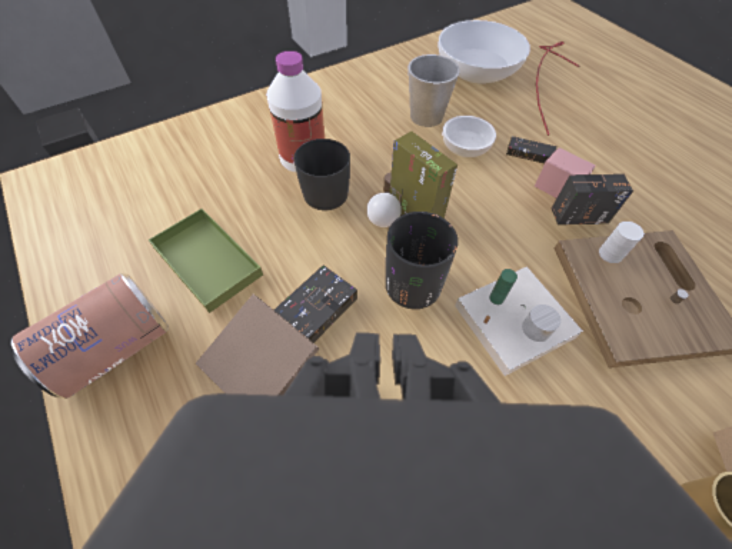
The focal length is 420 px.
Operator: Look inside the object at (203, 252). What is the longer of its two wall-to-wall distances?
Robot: 0.122 meters
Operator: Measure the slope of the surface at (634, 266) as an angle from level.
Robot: 0 degrees
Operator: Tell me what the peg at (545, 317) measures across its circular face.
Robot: 0.030 meters
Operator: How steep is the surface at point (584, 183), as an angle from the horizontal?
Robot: 1 degree
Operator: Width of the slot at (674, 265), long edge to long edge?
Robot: 0.022 meters
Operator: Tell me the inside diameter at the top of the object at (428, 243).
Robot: 0.065 meters
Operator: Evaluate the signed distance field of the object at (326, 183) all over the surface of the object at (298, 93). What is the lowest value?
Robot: 0.014 meters
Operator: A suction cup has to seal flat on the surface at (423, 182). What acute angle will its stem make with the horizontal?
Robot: 0 degrees
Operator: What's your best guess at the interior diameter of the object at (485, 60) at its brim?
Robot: 0.146 meters
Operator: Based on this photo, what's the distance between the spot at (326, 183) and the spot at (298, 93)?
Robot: 0.112 meters
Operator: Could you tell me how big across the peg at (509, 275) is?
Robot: 0.017 meters
